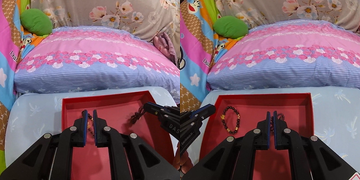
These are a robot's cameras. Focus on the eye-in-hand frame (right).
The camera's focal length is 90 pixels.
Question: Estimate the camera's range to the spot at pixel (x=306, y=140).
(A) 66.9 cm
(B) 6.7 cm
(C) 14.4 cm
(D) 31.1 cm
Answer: B

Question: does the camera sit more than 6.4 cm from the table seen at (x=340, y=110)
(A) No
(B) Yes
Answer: B

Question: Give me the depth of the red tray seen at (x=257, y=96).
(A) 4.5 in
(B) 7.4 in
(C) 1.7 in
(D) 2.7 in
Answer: B

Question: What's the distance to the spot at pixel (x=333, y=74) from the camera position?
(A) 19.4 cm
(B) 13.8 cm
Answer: A

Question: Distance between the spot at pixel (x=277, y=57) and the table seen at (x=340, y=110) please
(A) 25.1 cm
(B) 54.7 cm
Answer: A

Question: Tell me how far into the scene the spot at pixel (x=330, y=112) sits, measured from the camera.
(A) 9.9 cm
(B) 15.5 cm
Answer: B

